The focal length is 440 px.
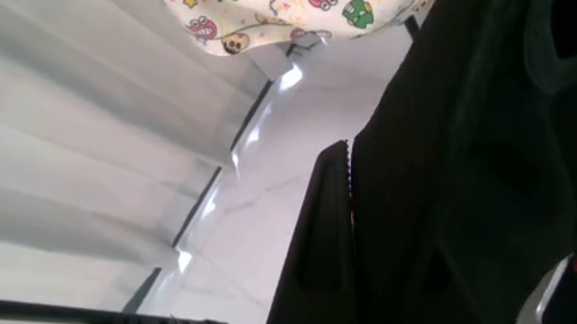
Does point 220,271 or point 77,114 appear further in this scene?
point 220,271

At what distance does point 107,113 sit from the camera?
1255 mm

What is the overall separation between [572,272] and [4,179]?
1342 millimetres

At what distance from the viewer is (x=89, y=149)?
1.298 m

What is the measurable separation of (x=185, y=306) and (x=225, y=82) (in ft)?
2.560

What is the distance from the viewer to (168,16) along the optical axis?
1296 millimetres

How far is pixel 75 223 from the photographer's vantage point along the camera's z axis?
1327mm

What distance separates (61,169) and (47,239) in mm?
202

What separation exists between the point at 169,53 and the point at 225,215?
0.570m

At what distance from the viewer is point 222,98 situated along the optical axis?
153.9 centimetres

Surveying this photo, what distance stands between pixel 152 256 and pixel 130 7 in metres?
0.798

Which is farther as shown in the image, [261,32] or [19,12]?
[19,12]

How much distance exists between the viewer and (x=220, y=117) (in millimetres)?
1555

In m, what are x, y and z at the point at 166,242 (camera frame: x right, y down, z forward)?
(-0.427, 0.286, 1.548)

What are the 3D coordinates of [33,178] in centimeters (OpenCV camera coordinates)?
(-70.1, 4.7, 122.6)

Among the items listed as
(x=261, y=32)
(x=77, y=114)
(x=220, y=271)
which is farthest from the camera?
(x=220, y=271)

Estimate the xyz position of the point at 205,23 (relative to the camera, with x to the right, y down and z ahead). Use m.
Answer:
(-0.134, -0.228, 0.716)

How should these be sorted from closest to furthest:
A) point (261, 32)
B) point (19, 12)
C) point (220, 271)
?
1. point (261, 32)
2. point (19, 12)
3. point (220, 271)

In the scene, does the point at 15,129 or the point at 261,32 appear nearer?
the point at 261,32

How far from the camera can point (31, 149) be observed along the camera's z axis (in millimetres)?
1190

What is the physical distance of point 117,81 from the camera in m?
1.273

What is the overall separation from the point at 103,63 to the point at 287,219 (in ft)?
2.320

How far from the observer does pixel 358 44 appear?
58.50 inches
